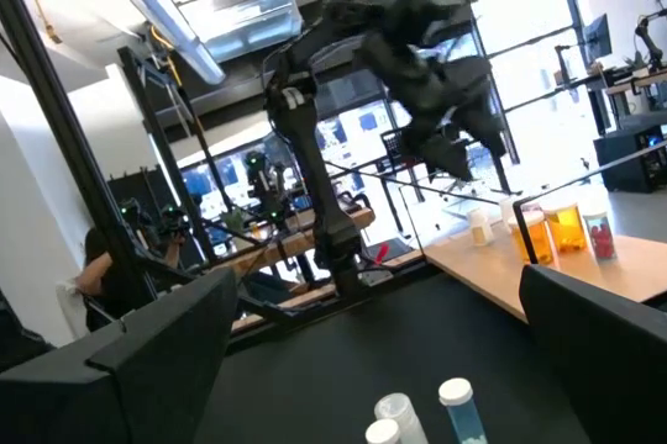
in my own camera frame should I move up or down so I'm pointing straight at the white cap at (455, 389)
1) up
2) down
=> 2
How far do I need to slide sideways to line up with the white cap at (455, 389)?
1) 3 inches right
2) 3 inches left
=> 1
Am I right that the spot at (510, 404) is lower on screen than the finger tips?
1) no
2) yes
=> 2
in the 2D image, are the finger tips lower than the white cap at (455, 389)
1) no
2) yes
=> 1
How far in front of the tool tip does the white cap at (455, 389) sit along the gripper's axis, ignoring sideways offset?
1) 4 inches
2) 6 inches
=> 2
